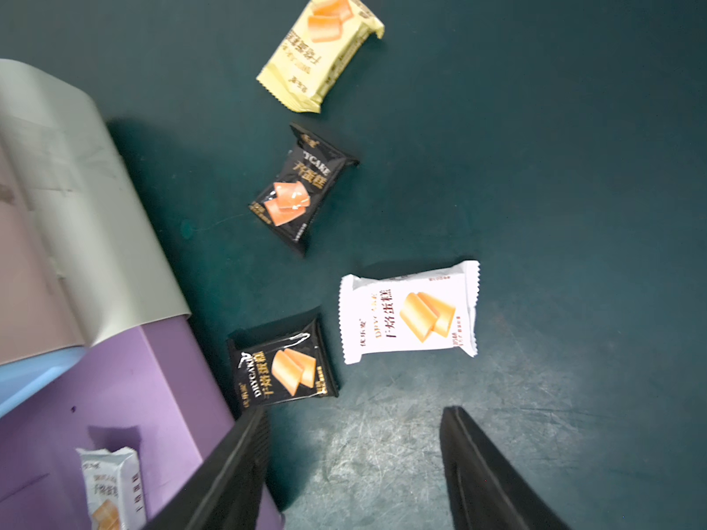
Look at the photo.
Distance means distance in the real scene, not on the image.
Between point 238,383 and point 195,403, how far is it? Approx. 0.029 m.
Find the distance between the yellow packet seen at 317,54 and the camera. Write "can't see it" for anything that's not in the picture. Approx. 0.198 m.
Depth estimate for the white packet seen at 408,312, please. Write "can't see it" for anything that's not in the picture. Approx. 0.193 m.
